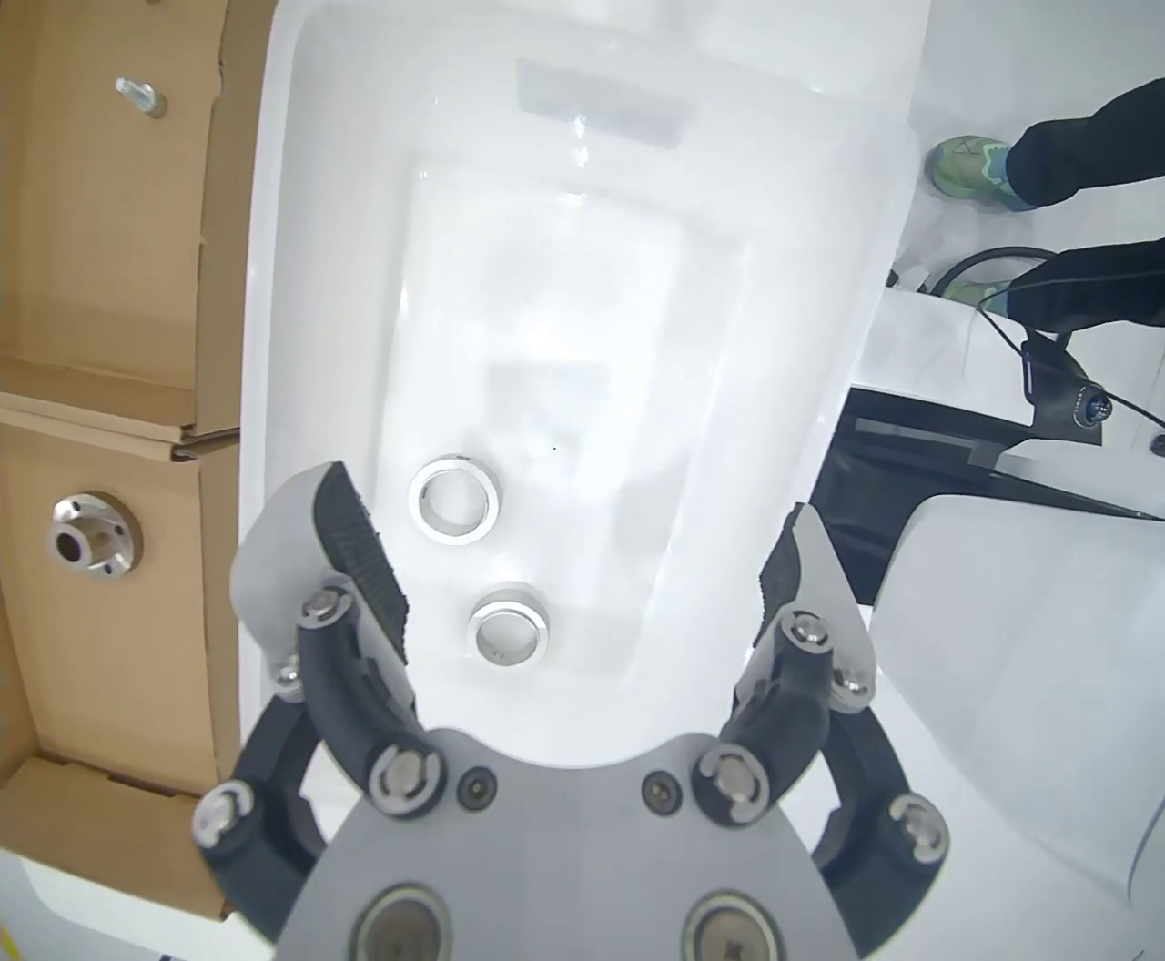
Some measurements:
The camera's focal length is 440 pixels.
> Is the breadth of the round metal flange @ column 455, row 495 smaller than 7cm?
yes
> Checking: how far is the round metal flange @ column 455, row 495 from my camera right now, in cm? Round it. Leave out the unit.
25
